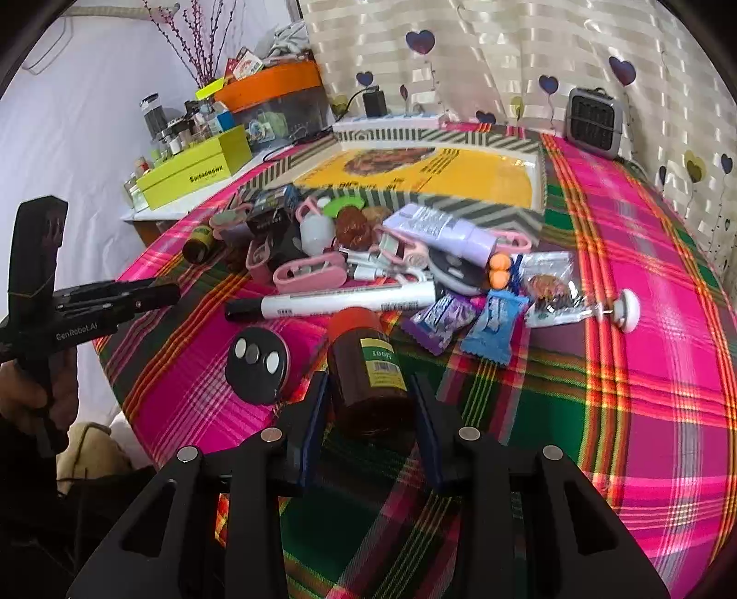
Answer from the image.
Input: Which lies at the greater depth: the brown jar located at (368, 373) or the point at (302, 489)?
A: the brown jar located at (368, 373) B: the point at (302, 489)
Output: A
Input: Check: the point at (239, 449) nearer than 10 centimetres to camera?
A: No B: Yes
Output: B
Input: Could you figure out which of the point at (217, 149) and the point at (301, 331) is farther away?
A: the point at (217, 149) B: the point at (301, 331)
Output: A
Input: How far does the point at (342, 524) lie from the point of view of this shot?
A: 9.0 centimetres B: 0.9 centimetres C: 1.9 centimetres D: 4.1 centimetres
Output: A
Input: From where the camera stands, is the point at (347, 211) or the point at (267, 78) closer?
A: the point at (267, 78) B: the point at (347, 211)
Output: B
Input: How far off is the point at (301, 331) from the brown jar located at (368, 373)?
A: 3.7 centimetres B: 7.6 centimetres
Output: B
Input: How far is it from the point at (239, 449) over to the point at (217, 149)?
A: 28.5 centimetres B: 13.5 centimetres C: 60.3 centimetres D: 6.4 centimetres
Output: C
